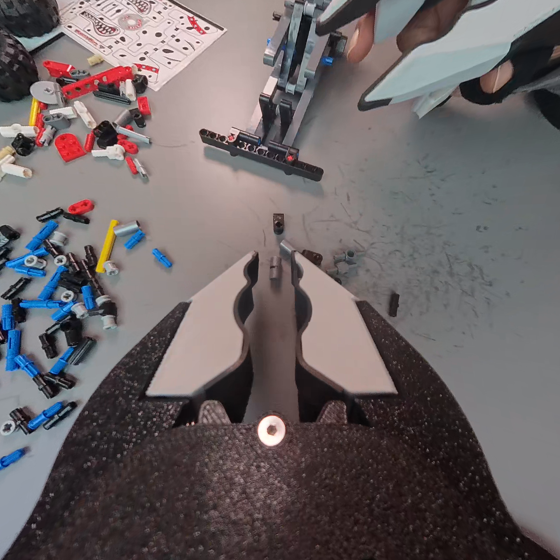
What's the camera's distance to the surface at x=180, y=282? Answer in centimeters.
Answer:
16.3 centimeters
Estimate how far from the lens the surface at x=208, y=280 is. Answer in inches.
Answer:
6.5 inches
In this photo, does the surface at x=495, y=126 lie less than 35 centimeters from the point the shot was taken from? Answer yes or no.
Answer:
yes
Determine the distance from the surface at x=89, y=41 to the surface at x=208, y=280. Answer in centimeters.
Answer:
26.1 centimeters
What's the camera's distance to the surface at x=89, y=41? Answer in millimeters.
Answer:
219 millimeters
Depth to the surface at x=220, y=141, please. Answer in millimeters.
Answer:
184 millimeters
